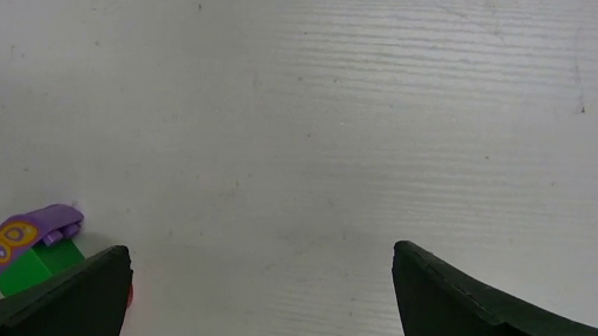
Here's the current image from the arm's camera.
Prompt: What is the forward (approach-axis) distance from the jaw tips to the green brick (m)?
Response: About 0.043 meters along the axis.

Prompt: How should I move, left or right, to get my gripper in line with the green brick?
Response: Left, I think.

